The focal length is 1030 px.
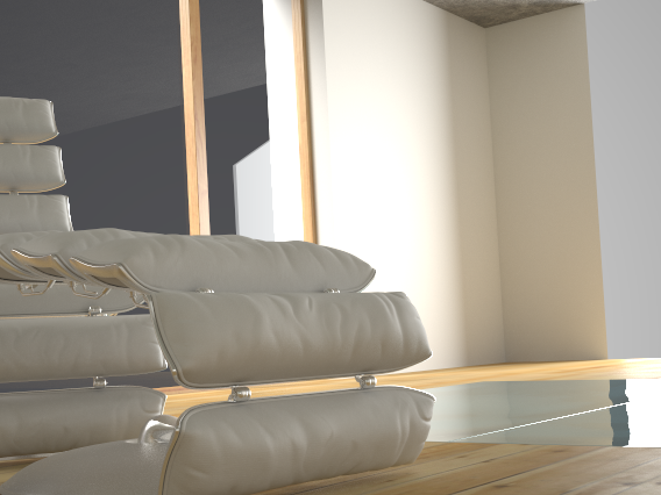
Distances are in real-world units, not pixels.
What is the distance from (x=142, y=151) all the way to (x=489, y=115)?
11.6ft

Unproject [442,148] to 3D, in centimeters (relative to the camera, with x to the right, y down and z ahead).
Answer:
(75, -66, 707)

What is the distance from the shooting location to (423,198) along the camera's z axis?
6787 mm

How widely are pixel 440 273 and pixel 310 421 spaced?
17.9 feet

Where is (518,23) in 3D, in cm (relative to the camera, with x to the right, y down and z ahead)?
(133, -160, 764)

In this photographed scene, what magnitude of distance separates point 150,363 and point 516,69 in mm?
5912

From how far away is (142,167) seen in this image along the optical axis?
4.88 meters

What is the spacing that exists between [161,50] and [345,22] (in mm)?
1503

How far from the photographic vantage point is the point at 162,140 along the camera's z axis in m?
5.01

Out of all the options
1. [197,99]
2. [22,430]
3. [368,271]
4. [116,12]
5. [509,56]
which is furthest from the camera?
[509,56]

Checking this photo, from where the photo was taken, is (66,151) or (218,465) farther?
(66,151)

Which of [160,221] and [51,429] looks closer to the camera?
[51,429]

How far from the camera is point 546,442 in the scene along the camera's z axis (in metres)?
2.10

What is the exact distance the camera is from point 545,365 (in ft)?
21.5

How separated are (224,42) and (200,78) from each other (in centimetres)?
33

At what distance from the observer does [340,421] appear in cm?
153

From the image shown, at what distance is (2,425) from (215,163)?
341 centimetres

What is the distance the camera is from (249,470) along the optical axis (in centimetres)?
137

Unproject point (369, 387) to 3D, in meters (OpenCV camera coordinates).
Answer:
(0.06, 0.22, 1.64)

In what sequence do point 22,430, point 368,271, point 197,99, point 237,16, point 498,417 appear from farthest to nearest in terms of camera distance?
point 237,16, point 197,99, point 498,417, point 22,430, point 368,271

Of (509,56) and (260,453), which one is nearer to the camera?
(260,453)

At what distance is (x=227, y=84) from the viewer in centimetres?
547

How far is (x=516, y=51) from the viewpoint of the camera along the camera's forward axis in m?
7.64
